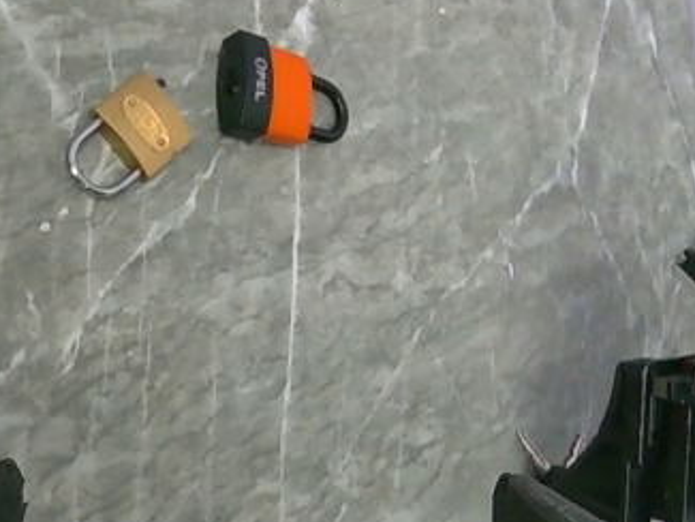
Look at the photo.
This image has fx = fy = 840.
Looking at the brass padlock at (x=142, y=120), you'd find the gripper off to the right in this shot.
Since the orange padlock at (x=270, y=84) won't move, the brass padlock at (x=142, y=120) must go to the right in the image to meet it.
